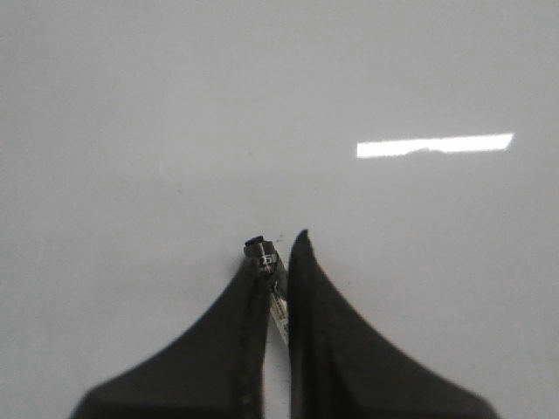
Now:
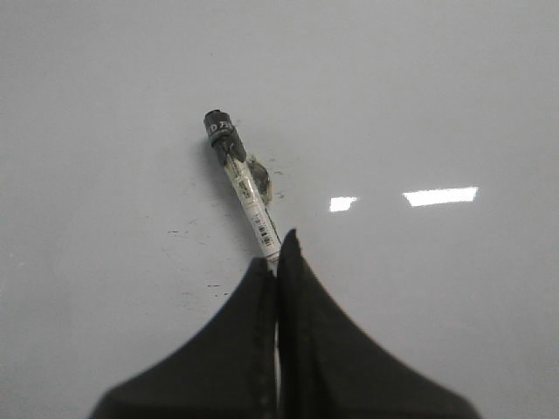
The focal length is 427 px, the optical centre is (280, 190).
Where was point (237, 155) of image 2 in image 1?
[281, 295]
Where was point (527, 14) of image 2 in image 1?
out of view
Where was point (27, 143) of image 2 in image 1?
[49, 249]
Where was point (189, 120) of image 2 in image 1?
[228, 230]
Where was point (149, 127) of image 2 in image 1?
[183, 237]
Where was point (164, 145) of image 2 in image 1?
[200, 257]
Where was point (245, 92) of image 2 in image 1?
[293, 201]
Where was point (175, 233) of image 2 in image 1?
hidden
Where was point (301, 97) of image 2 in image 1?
[359, 209]
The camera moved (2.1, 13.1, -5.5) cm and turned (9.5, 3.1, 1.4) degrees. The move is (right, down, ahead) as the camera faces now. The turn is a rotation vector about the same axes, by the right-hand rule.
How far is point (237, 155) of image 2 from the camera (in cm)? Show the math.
In image 1: (281, 295)
Lens distortion: small
With the camera's turn undone = (281, 295) rotated by (-9.5, -3.1, -1.4) degrees = (261, 374)
Parallax in y = 374 − 155 = 219 px
Pixels from centre = 374 − 190 = 184 px
Depth = (focal length × move down − pixels from centre × move ahead) / parallax = (427 × 13.1 − 184 × (-5.5)) / 219 = (5593.7 − (-1012)) / 219 = 6605.7 / 219 = 30.2 cm
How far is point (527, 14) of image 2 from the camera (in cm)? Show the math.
In image 1: out of view, so can't triangulate
Estimated depth ≈ 33.4 cm
